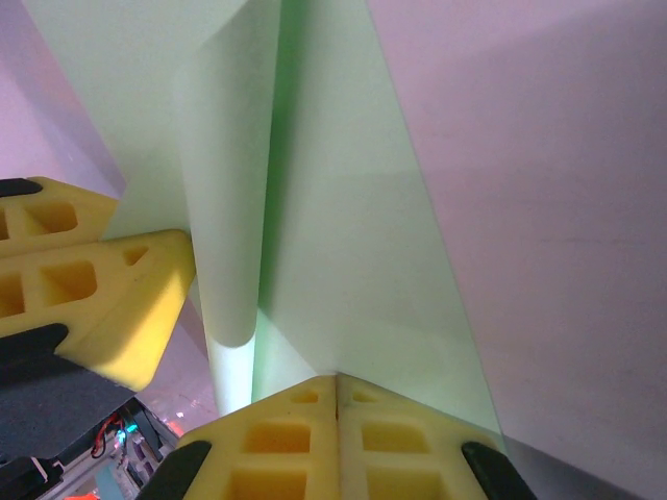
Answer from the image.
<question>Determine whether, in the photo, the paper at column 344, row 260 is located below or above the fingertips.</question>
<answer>above</answer>
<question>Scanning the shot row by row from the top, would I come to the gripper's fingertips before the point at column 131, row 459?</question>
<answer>yes</answer>
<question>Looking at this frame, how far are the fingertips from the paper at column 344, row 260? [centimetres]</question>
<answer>3.9 cm</answer>
